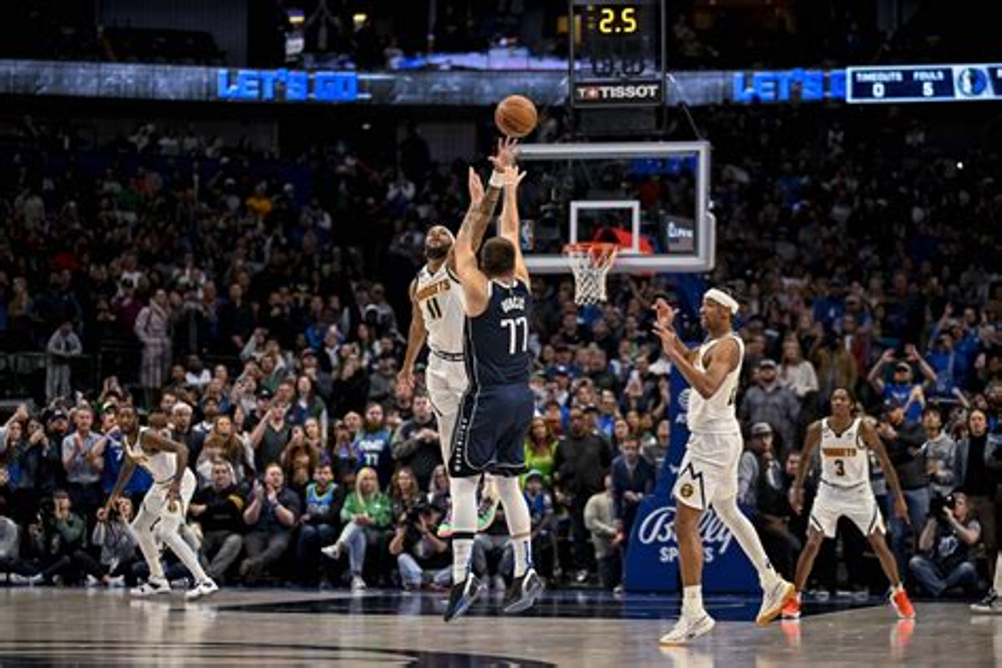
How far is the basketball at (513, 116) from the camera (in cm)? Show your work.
Opposite edges: (516, 94), (516, 138)
True span ≈ 27.3 cm
Apparent span = 138 − 94 = 44 px
Focal length ≈ 1970 px
Depth = focal length × true span / apparent span = 1970 × 27.3 / 44 = 1222.3 cm
